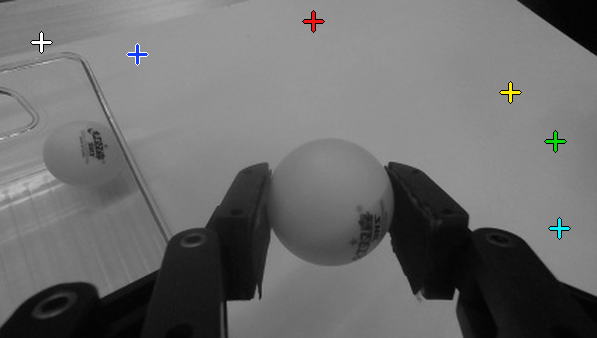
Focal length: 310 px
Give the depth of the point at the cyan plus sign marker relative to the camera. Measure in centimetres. 25.4
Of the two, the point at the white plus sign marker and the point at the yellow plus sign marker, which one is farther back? point at the yellow plus sign marker
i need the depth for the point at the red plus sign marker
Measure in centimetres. 32.8
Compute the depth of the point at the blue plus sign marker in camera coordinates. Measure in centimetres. 26.1
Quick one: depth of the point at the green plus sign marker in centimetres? 30.7
